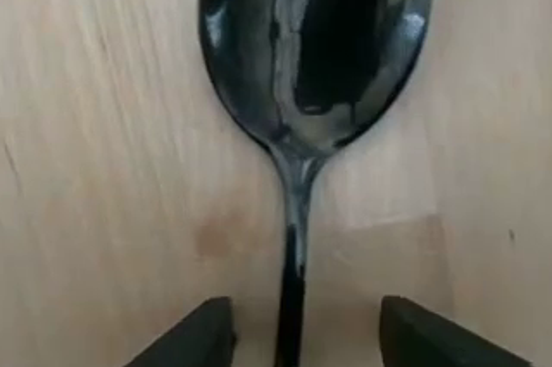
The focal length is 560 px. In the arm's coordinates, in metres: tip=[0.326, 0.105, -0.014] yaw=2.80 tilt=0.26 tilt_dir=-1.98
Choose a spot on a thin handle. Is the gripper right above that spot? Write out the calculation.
Thin handle: at (288, 319)
Going straight down, the gripper lands at: (316, 329)
Gap right in the image ≈ -0.006 m
Gap up in the image ≈ 0.002 m
Image right, in the arm's axes = (cos(yaw), sin(yaw)) = (cos(2.80), sin(2.80)) = (-0.942, 0.335)
Image up, in the arm's axes = (-sin(yaw), cos(yaw)) = (-0.335, -0.942)
Move = gap right × image right + gap up × image up = -0.006 × (-0.942, 0.335) + 0.002 × (-0.335, -0.942) = (0.005, -0.004) m
Goal = tip + move = (0.326, 0.105) + (0.005, -0.004) = (0.331, 0.101) m
Distance to move = √(0.005² + (-0.004)²) = 0.006 m
Lined up (within 0.02 m)? 0.006 < 0.02, so yes
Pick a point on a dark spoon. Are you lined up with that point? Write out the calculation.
Dark spoon: at (311, 26)
Going straight down, the gripper lands at: (316, 329)
Gap right in the image ≈ -0.003 m
Gap up in the image ≈ 0.053 m
Image right, in the arm's axes = (cos(yaw), sin(yaw)) = (cos(2.80), sin(2.80)) = (-0.942, 0.335)
Image up, in the arm's axes = (-sin(yaw), cos(yaw)) = (-0.335, -0.942)
Move = gap right × image right + gap up × image up = -0.003 × (-0.942, 0.335) + 0.053 × (-0.335, -0.942) = (-0.015, -0.051) m
Goal = tip + move = (0.326, 0.105) + (-0.015, -0.051) = (0.311, 0.054) m
Distance to move = √((-0.015)² + (-0.051)²) = 0.053 m
Lined up (within 0.02 m)? 0.053 ≥ 0.02, so no
